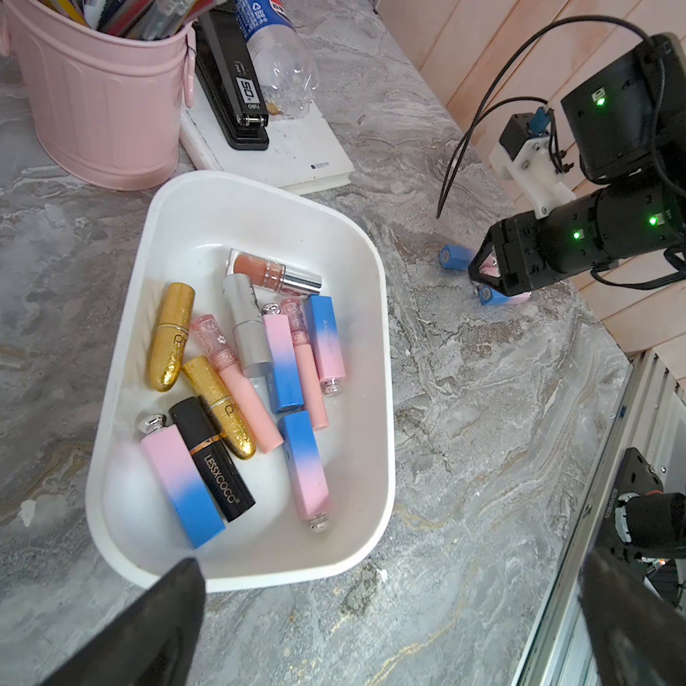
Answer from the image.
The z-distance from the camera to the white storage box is 28.2 cm.
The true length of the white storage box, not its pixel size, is 24.4 cm.
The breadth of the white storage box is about 16.4 cm.
